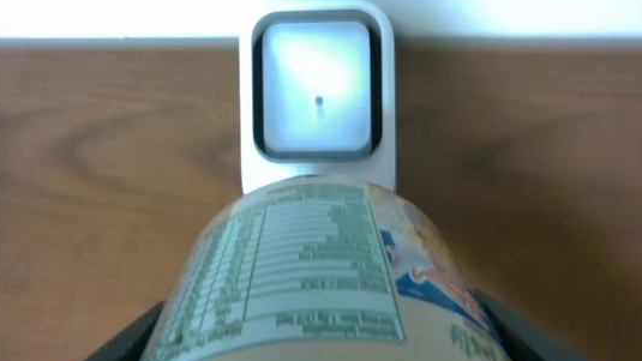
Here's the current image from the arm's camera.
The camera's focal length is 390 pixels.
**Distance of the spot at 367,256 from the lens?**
68 mm

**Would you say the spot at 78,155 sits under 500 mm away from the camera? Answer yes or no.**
yes

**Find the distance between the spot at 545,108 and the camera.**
294 mm

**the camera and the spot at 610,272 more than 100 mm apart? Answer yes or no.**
yes

